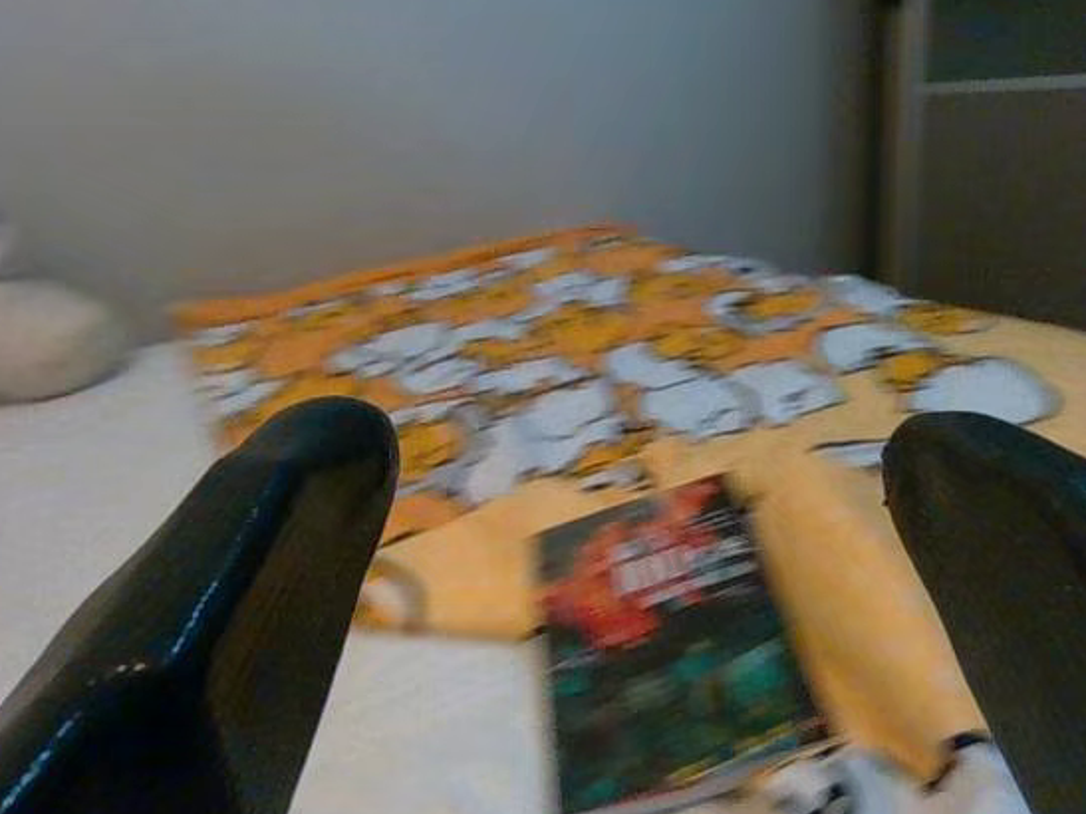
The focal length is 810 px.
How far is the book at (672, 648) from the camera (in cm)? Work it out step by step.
Actual size ≈ 12.8 cm
Endpoints: (548, 690), (776, 614)
Size in the image = √((776 − 548)² + (690 − 614)²) = 240 px
Distance = focal length × actual size ÷ size in the image = 810 × 12.8 ÷ 240 = 43.2 cm
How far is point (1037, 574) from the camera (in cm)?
7.5
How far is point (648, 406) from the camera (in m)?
0.755
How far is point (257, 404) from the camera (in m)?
0.868
